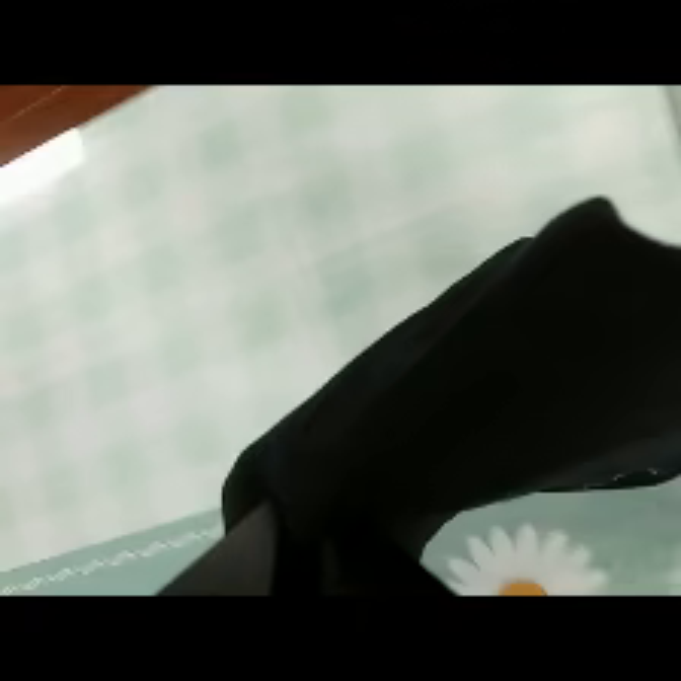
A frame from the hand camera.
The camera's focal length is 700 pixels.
Report the depth value at the spot at pixel column 503, row 174. -> Approximately 52.0 cm.
Is the spot at pixel column 68, row 515 farther from the camera than the spot at pixel column 606, row 165? -> Yes.
Find the difference in distance from the camera, the spot at pixel column 636, row 171 versus the spot at pixel column 226, row 576. -> Approximately 35.1 cm.
The spot at pixel column 174, row 414 — depth? -> Approximately 62.1 cm.
Find the distance between the spot at pixel column 202, row 335 and the camera. -> Approximately 61.0 cm.
How far is the spot at pixel column 606, row 165 from the spot at pixel column 503, row 174? -> Approximately 7.0 cm.
